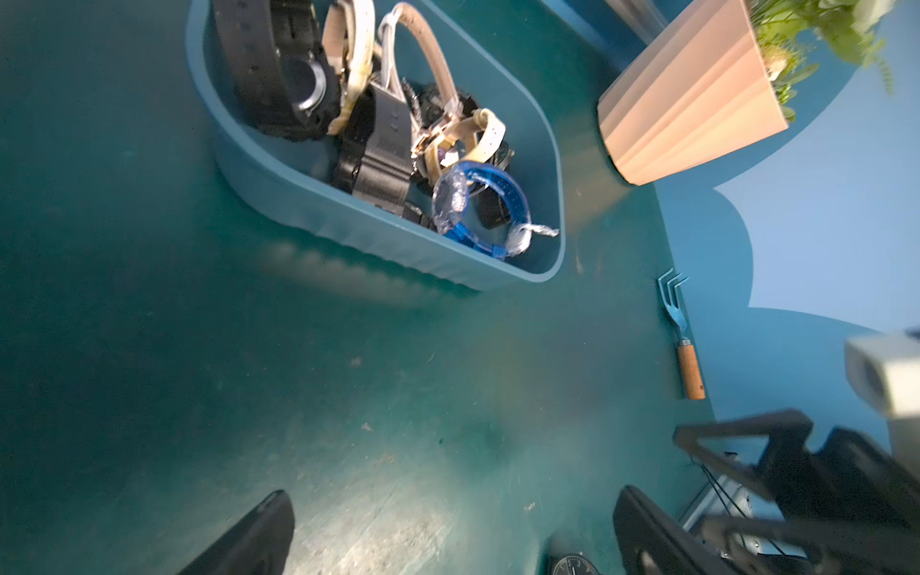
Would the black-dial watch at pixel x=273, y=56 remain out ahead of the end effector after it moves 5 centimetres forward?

yes

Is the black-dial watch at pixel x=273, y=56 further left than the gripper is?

yes

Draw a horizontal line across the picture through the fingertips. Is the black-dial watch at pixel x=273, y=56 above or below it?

above

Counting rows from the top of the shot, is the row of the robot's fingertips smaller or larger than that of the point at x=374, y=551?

smaller

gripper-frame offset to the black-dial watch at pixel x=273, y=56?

8.2 centimetres to the left, 11.6 centimetres up and 11.4 centimetres forward

